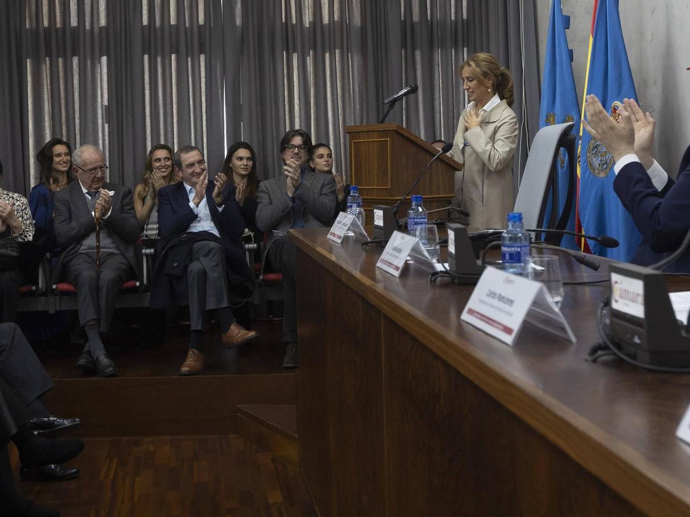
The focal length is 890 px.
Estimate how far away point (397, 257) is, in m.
1.928
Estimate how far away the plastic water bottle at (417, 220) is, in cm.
258.4
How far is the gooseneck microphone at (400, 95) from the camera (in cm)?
344.5
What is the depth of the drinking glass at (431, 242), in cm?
222.9
